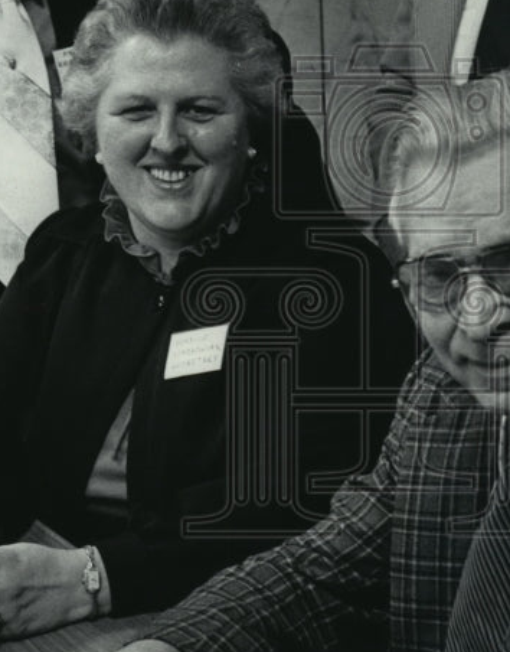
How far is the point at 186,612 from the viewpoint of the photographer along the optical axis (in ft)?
5.33

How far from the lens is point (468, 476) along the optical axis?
1603mm

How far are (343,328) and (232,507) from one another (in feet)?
0.83

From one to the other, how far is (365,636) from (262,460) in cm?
23

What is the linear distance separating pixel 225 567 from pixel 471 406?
1.17 feet

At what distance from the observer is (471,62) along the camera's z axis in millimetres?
1624

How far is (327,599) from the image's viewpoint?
1679 mm

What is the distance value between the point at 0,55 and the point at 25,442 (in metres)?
0.48

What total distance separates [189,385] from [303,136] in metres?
0.33

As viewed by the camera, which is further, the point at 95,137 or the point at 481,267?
the point at 95,137

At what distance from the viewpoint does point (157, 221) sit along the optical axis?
5.77ft

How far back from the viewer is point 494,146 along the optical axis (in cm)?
144

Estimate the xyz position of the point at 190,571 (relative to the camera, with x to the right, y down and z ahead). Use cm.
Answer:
(-8, 29, 172)

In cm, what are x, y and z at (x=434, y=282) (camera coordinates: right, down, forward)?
(18, -5, 150)

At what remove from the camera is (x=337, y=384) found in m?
1.72

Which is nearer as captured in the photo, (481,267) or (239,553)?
(481,267)

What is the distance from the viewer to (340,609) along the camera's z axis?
1681mm

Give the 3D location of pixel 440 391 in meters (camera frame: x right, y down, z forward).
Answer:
(0.21, 0.07, 1.62)

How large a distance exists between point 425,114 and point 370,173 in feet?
0.31

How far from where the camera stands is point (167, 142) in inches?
67.1
